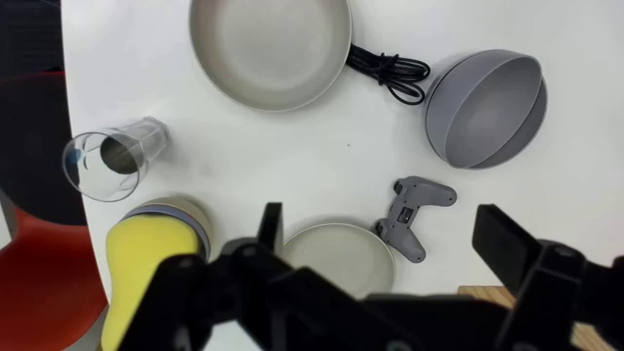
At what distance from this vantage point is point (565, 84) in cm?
55.7

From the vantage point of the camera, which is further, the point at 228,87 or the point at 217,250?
the point at 217,250

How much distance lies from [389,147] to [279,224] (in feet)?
1.579

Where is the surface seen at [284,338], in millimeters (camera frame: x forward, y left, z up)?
(99, 8, -45)

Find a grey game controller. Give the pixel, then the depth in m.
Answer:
(407, 214), 0.606 m

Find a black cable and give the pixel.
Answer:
(389, 70)

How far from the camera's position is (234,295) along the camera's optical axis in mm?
114

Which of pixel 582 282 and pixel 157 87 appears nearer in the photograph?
pixel 582 282

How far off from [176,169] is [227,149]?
0.097 meters

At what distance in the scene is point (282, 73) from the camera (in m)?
0.543

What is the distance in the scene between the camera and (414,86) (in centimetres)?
53.6

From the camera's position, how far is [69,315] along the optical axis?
97.4 centimetres

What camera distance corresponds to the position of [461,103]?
1.420 ft

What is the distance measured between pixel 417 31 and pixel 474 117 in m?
0.161

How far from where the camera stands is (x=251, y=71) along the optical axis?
540 millimetres

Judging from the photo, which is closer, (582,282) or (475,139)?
(582,282)

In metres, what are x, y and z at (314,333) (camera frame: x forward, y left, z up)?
(0.082, 0.000, -0.036)

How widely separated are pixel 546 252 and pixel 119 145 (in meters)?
0.484

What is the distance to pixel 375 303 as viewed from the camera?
0.094m
